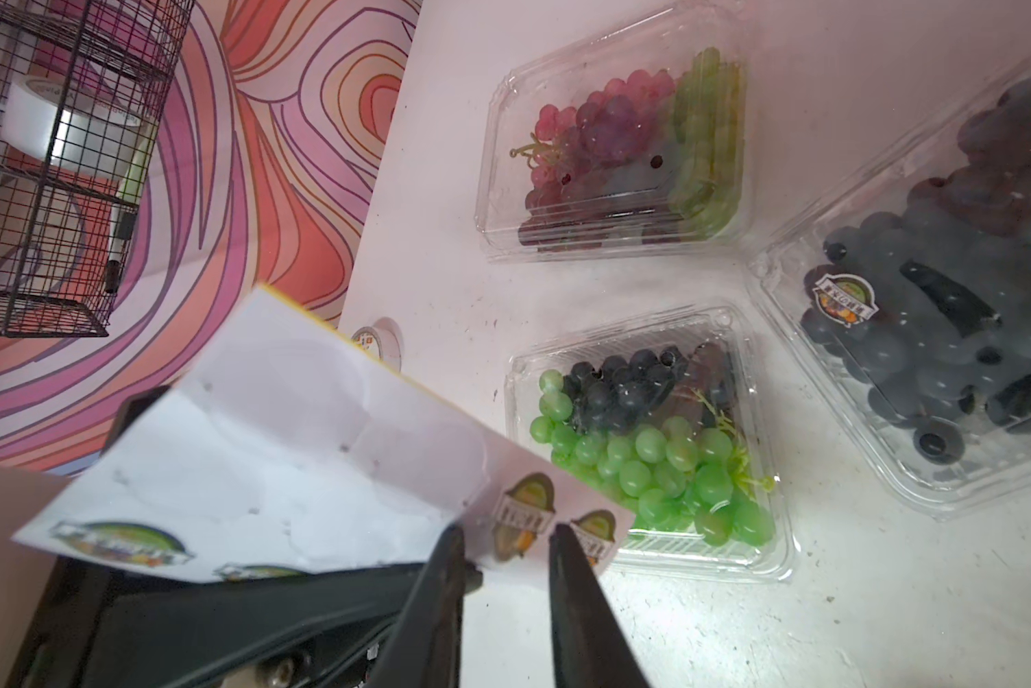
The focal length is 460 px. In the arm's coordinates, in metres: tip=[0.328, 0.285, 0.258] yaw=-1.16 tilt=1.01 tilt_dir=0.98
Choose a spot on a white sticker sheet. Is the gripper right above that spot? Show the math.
White sticker sheet: at (301, 462)
Where the gripper would land: (533, 547)
Error right in the image ≈ -0.013 m
Error up in the image ≈ 0.015 m
Image right, in the arm's axes = (cos(yaw), sin(yaw)) = (cos(-1.16), sin(-1.16)) = (0.399, -0.917)
Image up, in the arm's axes = (-sin(yaw), cos(yaw)) = (0.917, 0.399)
Move = error right × image right + error up × image up = -0.013 × (0.399, -0.917) + 0.015 × (0.917, 0.399) = (0.009, 0.018) m
Target = tip + move = (0.328, 0.285) + (0.009, 0.018) = (0.337, 0.303) m
Distance to move = √(0.009² + 0.018²) = 0.02012 m
Lined up (within 0.02 m)? 0.02012 ≥ 0.02, so no
